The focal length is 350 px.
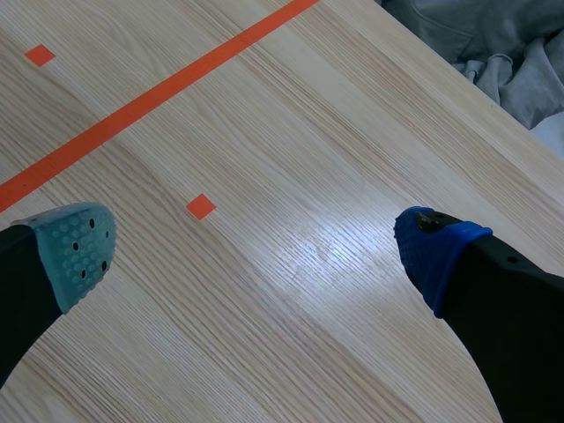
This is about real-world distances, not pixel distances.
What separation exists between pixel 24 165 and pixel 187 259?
16.4 centimetres

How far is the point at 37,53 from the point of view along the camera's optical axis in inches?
13.25

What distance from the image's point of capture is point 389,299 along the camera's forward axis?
13.45 inches

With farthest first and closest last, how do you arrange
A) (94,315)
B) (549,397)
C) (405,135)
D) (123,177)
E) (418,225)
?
(405,135)
(123,177)
(94,315)
(418,225)
(549,397)

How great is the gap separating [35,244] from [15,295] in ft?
0.038

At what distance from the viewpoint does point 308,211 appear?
1.155ft

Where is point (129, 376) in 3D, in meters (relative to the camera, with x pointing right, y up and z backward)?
(-0.122, -0.129, -0.264)

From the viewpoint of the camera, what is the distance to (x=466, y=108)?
1.515ft

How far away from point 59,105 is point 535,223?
0.548m

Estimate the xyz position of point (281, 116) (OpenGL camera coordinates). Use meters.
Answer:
(-0.007, 0.103, -0.383)

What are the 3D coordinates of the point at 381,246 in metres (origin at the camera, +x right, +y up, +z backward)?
(0.097, -0.038, -0.360)

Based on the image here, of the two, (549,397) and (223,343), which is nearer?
(549,397)

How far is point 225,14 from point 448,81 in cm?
30.8

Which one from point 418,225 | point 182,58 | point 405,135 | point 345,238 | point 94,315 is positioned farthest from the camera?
point 405,135

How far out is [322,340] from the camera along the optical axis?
311 millimetres

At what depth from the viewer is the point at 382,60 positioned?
17.84 inches

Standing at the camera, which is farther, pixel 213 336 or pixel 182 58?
pixel 182 58

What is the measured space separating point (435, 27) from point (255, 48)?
0.408 meters

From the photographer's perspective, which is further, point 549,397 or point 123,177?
point 123,177

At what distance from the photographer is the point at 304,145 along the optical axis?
1.240 feet

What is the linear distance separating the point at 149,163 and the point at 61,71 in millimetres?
131

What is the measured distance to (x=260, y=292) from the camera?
31.2 cm

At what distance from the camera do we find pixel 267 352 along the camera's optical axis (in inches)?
11.63
